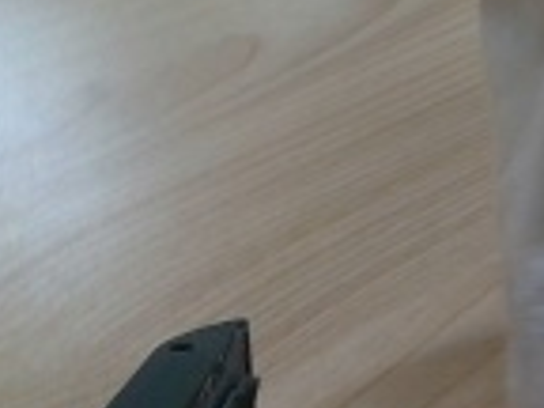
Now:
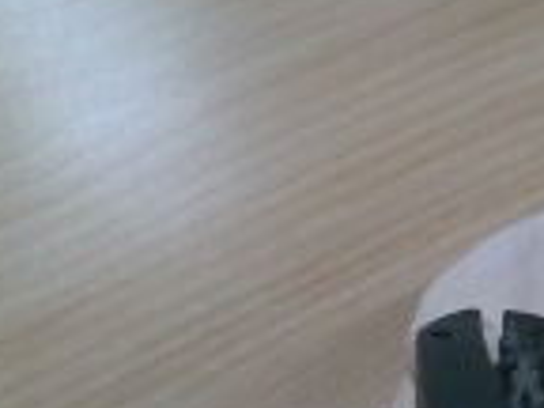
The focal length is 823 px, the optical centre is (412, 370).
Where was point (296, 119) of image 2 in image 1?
out of view
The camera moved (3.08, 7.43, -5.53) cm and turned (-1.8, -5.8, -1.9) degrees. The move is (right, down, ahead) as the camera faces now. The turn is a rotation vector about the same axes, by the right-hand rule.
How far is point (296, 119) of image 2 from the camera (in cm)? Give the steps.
Same point in image 1: out of view, so can't triangulate
Depth by eye ≈ 19.3 cm
